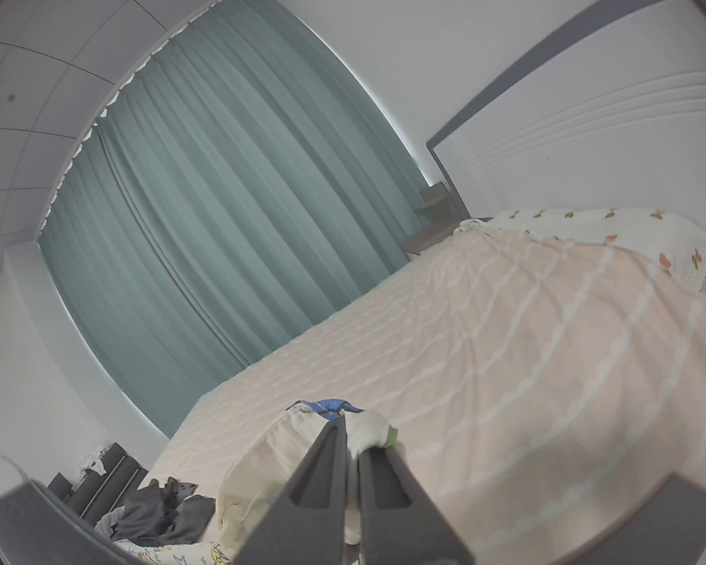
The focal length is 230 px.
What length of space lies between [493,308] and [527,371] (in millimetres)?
135

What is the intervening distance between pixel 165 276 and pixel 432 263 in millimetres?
1746

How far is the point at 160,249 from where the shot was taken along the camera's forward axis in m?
1.33

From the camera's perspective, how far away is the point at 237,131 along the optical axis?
1206mm

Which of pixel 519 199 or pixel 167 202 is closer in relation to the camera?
pixel 519 199

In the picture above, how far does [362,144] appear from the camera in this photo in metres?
1.31

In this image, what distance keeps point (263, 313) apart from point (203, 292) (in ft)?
1.52

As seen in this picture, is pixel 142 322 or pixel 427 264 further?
pixel 142 322

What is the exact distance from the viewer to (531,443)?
0.630 feet

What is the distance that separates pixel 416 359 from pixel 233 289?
4.462 ft

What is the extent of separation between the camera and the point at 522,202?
65.0 centimetres

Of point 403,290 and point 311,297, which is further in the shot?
point 311,297

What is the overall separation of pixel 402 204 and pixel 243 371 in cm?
140.4

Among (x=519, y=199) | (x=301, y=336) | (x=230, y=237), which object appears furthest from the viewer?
(x=230, y=237)

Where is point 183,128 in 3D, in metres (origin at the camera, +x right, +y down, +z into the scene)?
(-1.128, -1.067, 1.166)

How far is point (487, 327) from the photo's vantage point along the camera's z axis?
37.6 centimetres

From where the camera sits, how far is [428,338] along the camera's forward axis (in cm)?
50.7

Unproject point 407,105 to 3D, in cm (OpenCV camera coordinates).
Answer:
(26.6, -85.1, 94.6)

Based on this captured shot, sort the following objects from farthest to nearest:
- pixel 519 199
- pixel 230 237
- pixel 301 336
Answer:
pixel 230 237 → pixel 301 336 → pixel 519 199

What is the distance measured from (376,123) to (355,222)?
2.082 feet

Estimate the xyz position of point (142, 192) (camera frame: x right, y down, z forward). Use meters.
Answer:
(-1.496, -0.680, 1.228)

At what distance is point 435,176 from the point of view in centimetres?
118.9

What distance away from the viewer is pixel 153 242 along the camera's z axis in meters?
1.31
